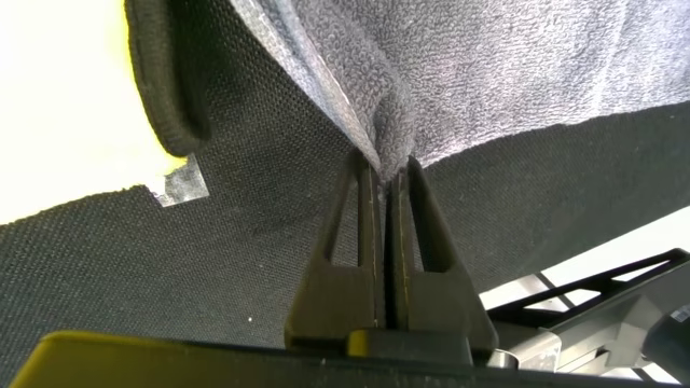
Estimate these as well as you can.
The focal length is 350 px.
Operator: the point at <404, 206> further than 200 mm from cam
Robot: no
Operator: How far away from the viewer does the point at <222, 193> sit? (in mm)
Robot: 129 mm
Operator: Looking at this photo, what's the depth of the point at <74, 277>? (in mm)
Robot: 125 mm
